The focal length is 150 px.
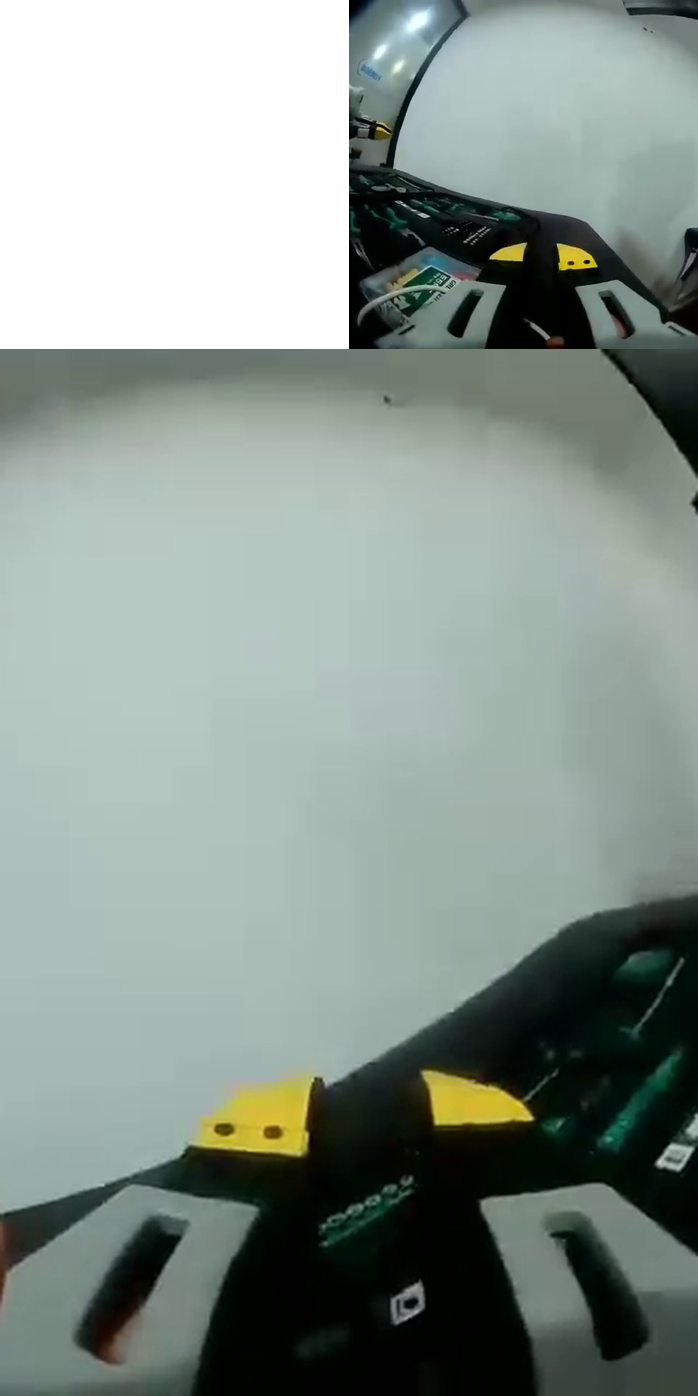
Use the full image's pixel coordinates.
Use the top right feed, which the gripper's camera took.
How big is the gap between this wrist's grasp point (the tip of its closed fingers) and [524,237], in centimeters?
12.5

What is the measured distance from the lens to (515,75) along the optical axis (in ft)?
2.178

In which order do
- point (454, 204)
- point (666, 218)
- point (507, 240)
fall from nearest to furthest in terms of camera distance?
1. point (507, 240)
2. point (454, 204)
3. point (666, 218)

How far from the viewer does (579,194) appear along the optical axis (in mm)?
589

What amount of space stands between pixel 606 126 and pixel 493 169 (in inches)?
20.77

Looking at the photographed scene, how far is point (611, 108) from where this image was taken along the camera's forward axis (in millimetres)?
568

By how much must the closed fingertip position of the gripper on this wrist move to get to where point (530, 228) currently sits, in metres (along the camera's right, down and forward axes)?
(-0.016, 0.051, 0.167)

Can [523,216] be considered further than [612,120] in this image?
No

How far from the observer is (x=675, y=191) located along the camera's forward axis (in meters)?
0.480

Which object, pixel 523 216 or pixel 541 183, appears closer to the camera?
pixel 523 216

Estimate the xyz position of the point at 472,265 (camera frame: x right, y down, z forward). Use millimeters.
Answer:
(-55, 92, 131)

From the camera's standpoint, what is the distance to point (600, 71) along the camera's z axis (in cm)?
58.0

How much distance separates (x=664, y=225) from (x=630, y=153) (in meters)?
0.427

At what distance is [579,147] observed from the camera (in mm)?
595

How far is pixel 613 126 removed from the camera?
566 millimetres

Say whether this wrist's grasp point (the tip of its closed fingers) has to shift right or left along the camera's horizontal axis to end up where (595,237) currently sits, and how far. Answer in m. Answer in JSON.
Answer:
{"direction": "right", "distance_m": 0.153}

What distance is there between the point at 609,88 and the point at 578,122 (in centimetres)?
26.4

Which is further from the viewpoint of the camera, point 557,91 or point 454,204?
point 557,91

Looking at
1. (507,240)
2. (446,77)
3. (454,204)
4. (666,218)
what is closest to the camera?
(507,240)

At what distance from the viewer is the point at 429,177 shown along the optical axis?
0.738m

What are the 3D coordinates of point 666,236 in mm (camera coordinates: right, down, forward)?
(717, 327, 481)

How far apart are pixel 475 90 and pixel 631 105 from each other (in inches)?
31.43

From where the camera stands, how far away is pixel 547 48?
639mm

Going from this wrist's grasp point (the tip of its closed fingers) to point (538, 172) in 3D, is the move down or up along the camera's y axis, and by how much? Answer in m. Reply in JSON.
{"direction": "up", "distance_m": 0.062}

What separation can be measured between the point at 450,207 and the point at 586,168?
20.21 inches

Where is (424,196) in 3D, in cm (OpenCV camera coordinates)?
(-25.8, 5.6, 33.4)

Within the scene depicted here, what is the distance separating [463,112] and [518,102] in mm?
296
